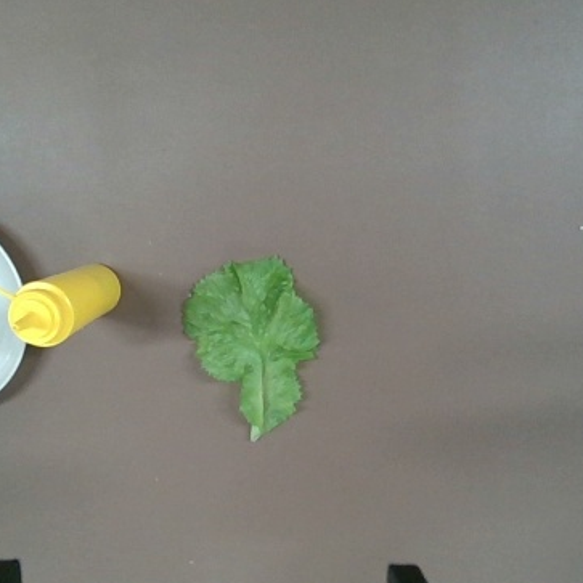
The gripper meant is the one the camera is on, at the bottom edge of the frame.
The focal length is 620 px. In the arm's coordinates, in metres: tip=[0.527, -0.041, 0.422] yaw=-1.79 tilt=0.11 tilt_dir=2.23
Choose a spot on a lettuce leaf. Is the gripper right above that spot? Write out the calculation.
Lettuce leaf: at (252, 331)
Spot straight below the gripper: (265, 330)
Gap right in the picture ≈ -0.011 m
Gap up in the picture ≈ -0.001 m
Picture right, in the arm's axes = (cos(yaw), sin(yaw)) = (cos(-1.79), sin(-1.79)) = (-0.217, -0.976)
Picture up, in the arm's axes = (-sin(yaw), cos(yaw)) = (0.976, -0.217)
Move = gap right × picture right + gap up × picture up = -0.011 × (-0.217, -0.976) + (-0.001) × (0.976, -0.217) = (0.001, 0.011) m
Target = tip + move = (0.527, -0.041) + (0.001, 0.011) = (0.528, -0.030) m
Distance to move = √(0.001² + 0.011²) = 0.011 m
Lined up (within 0.02 m)? 0.011 < 0.02, so yes
